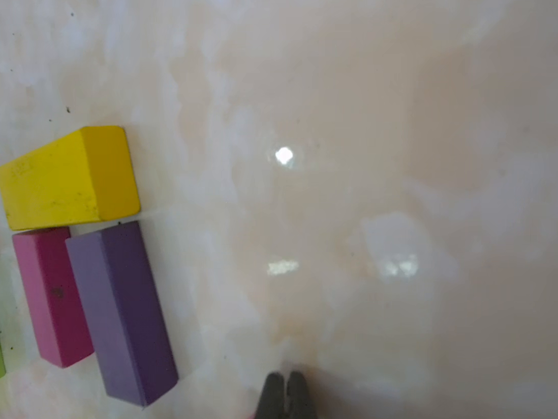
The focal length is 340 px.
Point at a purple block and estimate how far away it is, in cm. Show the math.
Location: (111, 262)
Edges: (101, 230), (146, 404)
Size in pixels = √((146 - 101)² + (404 - 230)²) = 180 px
Physical size ≈ 6.0 cm
Depth = focal length × physical size / size in pixels = 340 × 6.0 / 180 = 11.3 cm
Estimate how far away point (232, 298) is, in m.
0.108
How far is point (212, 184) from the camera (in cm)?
10.5
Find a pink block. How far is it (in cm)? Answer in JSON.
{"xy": [60, 326], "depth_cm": 15.8}
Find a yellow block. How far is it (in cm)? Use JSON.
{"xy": [70, 182], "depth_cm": 12.1}
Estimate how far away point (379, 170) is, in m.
0.075
